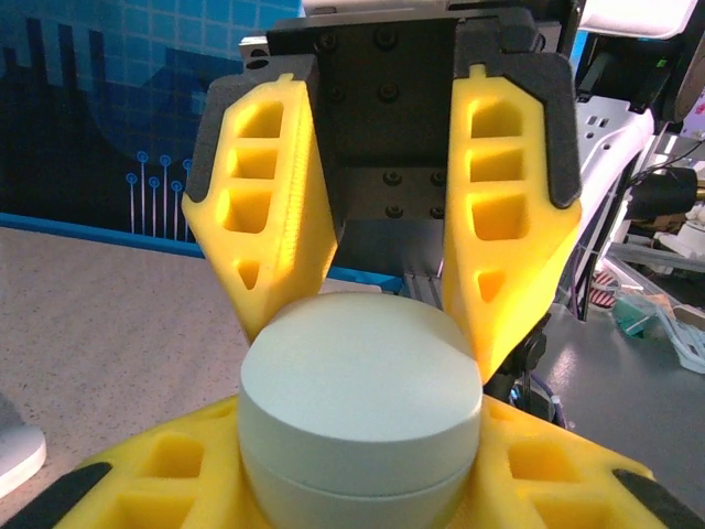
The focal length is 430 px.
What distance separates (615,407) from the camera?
0.523m

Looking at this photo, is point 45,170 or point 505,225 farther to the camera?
point 45,170

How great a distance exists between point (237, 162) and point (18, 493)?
35.1 cm

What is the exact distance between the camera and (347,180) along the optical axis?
0.149m

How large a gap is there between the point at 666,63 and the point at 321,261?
0.388 m

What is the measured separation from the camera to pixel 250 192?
0.095 m

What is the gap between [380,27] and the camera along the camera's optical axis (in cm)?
11.2

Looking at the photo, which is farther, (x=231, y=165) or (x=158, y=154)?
(x=158, y=154)

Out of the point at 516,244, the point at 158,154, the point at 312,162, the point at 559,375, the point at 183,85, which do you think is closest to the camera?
the point at 516,244

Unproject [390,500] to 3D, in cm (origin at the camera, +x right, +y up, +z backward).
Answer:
(0.5, -3.0, -5.5)

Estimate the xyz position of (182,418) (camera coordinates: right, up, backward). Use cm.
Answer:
(-3.0, -2.7, -7.4)

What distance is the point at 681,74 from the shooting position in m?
0.344

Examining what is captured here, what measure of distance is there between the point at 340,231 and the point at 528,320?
0.273 feet

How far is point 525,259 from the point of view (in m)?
0.079

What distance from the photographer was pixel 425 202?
0.496 feet

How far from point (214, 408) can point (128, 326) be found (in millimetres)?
483

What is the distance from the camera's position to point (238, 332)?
0.524m

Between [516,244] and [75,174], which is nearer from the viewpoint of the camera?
[516,244]

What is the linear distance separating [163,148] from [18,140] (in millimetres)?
230

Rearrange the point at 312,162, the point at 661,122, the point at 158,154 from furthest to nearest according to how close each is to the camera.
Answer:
1. the point at 158,154
2. the point at 661,122
3. the point at 312,162

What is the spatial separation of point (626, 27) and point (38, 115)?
76.9cm

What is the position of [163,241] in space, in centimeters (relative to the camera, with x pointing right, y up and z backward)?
(-32.3, 3.8, -73.1)

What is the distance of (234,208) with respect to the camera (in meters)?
0.098
